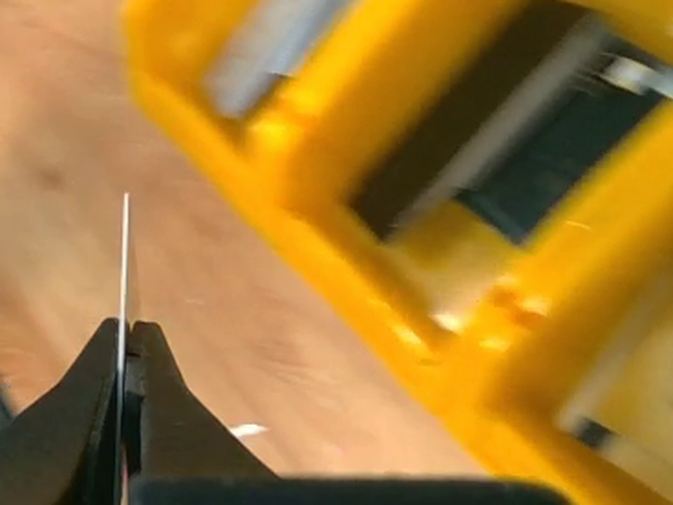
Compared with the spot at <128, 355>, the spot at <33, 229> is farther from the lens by 14.5in.
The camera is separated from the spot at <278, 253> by 14.8in.
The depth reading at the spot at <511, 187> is 13.7in.
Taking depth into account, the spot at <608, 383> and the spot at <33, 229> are 13.4in apart.
